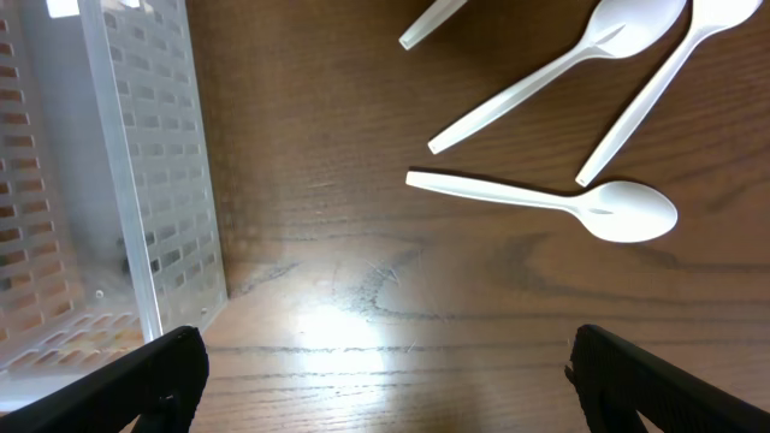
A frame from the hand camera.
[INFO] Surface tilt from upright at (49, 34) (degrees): 88
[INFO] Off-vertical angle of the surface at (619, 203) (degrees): 87
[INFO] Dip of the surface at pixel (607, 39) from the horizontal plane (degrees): 3
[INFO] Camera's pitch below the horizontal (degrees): 79
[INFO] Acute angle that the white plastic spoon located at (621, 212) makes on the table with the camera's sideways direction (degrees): 2
